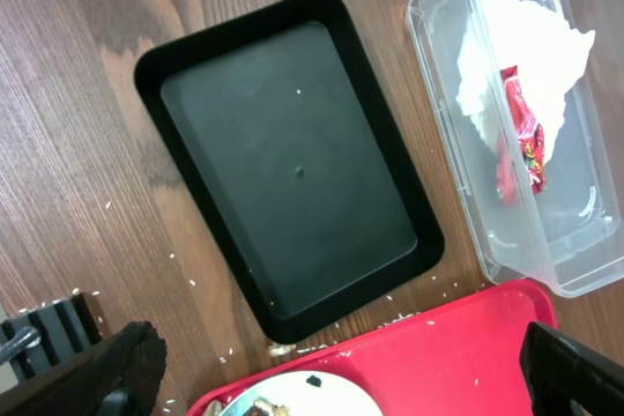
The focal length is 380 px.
Q: What's the depth of the red tray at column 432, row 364 in this frame? Roughly is fine.
A: Approximately 40cm.
Q: Which way and how far, horizontally and vertically, to line the fingers up with the red tray? Roughly is fine.
A: 10cm right, then 25cm down.
